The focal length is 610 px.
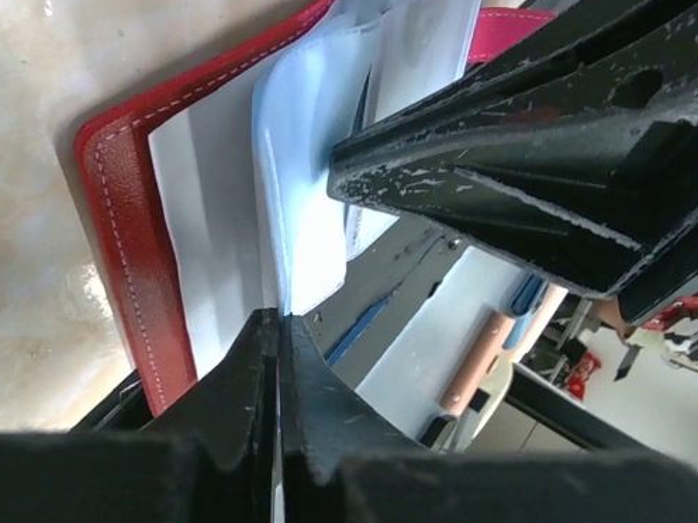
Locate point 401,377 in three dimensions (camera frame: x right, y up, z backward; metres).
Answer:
(0.033, -0.077, -0.410)

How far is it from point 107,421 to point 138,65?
92 millimetres

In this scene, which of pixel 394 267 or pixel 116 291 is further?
pixel 394 267

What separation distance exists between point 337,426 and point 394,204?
0.321ft

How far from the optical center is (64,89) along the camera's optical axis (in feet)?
0.313

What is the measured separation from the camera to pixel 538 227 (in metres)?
0.169

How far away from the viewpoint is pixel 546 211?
153 millimetres

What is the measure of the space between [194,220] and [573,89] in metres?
0.085

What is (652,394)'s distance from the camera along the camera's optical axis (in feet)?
16.716

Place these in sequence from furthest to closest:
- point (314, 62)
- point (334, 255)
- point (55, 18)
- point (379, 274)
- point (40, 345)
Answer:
point (379, 274) > point (334, 255) > point (314, 62) > point (40, 345) > point (55, 18)

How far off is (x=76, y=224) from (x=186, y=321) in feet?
0.144

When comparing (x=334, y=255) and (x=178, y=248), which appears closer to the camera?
(x=178, y=248)

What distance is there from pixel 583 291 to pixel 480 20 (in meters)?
0.102

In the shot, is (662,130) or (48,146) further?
(662,130)

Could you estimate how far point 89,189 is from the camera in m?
0.108

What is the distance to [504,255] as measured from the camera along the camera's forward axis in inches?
6.74

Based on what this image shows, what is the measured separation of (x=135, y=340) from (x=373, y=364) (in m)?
0.205

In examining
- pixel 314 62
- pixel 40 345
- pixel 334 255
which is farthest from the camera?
pixel 334 255

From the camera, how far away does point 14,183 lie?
0.315 ft

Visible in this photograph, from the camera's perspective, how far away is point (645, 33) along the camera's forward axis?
5.14 inches

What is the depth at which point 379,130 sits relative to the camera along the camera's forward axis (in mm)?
159

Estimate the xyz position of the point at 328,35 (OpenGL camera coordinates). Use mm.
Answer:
(-5, 52, -139)

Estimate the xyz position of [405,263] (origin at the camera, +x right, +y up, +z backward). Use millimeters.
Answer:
(26, -1, -298)
